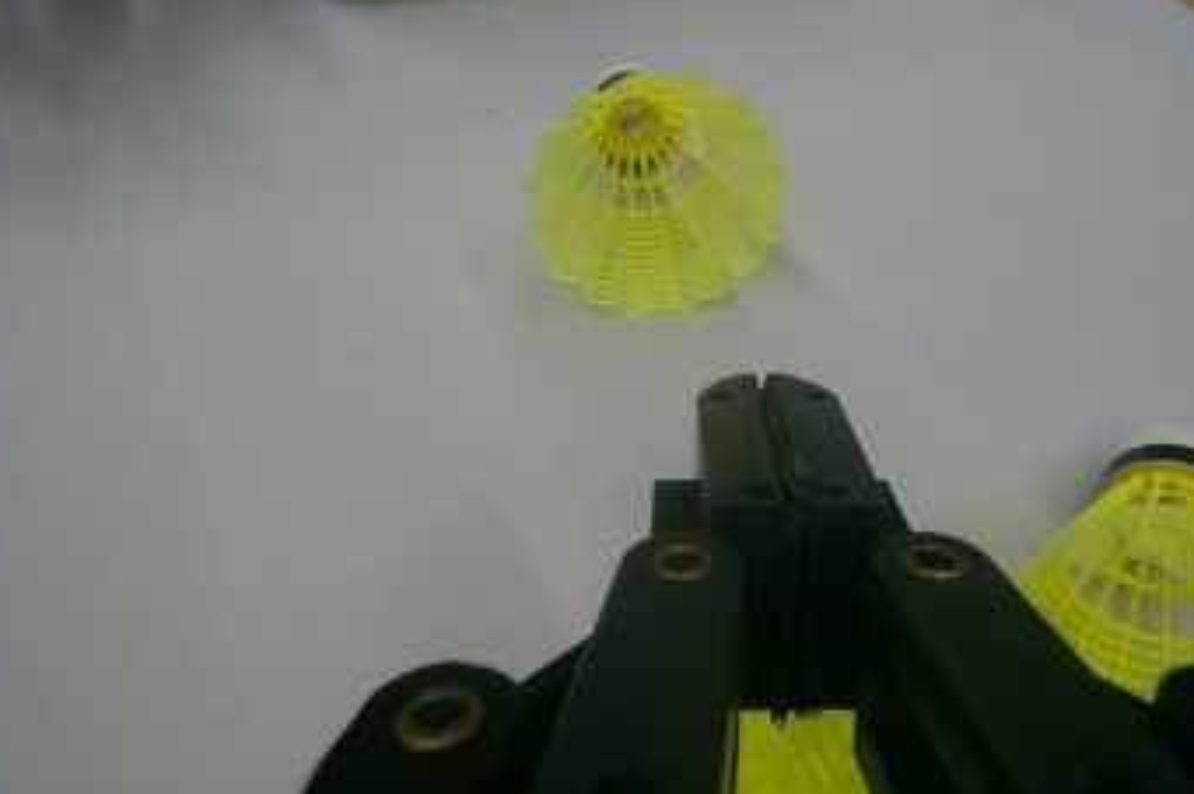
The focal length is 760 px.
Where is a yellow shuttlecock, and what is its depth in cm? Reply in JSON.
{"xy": [656, 183], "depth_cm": 21.4}
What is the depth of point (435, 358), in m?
0.195
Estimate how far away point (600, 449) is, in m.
0.184
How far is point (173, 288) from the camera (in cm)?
20.0
